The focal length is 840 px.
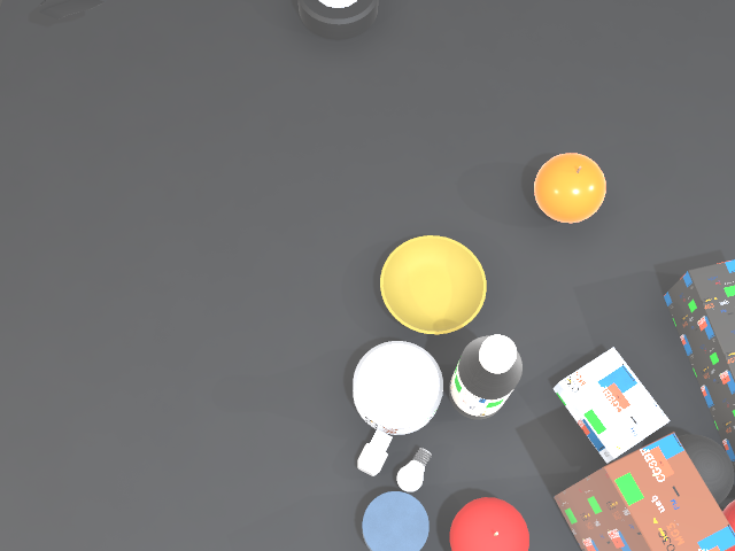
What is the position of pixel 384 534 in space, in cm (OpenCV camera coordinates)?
(1.5, 22.9, 74.1)

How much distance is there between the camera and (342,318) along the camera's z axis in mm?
842

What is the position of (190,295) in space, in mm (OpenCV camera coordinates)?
(-179, 20, 848)

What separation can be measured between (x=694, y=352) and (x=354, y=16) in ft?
1.677

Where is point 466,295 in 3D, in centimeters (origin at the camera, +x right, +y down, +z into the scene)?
(10.0, 2.0, 84.6)

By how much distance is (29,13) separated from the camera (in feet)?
3.206

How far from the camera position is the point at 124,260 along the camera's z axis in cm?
86.2

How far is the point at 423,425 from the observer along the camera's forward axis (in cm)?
78.9

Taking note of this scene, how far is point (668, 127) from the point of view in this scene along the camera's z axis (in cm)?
93.4

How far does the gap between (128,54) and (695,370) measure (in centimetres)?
70.2

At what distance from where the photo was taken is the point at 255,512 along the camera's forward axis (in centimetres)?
76.9

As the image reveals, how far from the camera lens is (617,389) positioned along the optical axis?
0.793 m

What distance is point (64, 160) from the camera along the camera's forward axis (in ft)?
2.968

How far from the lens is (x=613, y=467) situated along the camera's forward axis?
0.623 metres

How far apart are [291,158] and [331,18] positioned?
0.169 meters
